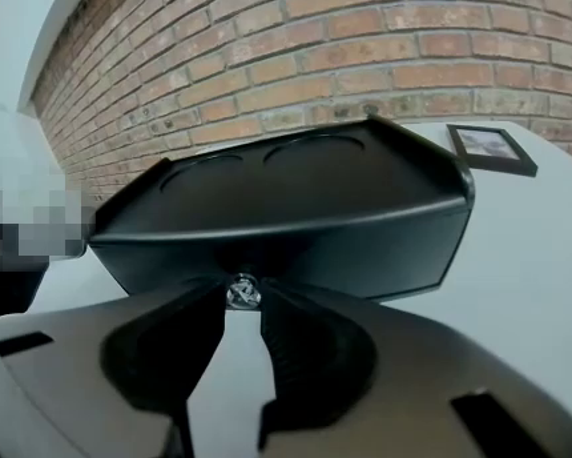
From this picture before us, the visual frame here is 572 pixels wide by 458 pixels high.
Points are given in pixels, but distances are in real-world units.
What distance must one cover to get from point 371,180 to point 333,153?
0.130ft

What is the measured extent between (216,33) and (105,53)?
0.481m

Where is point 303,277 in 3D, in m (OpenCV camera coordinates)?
(0.011, 0.029, 0.125)

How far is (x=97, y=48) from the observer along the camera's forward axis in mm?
323

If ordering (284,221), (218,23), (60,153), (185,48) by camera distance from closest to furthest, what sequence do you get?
1. (284,221)
2. (218,23)
3. (185,48)
4. (60,153)

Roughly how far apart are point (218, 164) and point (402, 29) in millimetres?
428

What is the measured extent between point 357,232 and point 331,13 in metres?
0.427

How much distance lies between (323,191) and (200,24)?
0.521 meters

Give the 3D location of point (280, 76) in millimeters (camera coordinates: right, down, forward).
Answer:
(-1, -325, 355)

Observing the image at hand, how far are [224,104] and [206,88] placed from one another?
2.57 inches

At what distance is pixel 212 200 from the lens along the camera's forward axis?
0.412ft

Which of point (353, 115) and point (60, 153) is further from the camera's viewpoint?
point (60, 153)

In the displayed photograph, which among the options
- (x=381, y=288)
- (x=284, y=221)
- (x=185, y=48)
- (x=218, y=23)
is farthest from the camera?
(x=185, y=48)

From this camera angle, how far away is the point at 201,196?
13.0 centimetres

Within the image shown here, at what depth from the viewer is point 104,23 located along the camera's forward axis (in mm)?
260

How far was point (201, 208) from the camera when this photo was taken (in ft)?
0.400

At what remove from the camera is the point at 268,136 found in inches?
18.02

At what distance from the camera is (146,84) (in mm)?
409

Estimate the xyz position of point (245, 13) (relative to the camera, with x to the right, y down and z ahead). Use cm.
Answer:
(-6.4, -44.6, 26.6)

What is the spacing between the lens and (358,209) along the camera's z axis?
0.108 metres

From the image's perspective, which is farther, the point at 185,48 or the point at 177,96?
the point at 177,96

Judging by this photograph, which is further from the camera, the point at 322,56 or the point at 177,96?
the point at 177,96

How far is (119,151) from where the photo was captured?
0.620 m
